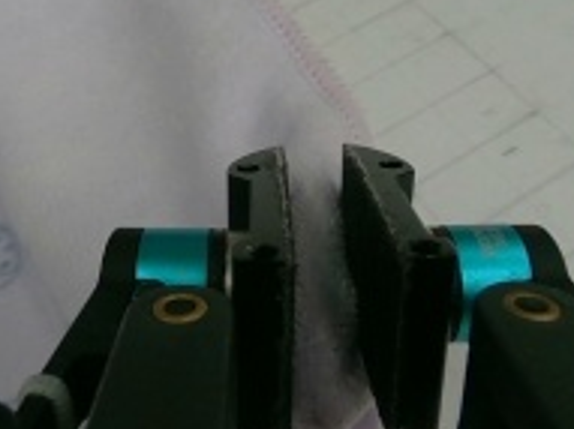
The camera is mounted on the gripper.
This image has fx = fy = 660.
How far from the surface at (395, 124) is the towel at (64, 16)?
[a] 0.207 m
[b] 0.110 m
b

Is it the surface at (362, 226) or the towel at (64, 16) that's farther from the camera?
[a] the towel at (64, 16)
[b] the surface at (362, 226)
a

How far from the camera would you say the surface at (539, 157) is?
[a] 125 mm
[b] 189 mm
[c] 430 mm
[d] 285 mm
b

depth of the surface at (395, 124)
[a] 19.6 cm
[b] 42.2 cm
a

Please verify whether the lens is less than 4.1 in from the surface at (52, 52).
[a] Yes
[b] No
b

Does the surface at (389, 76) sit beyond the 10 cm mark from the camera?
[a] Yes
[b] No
a

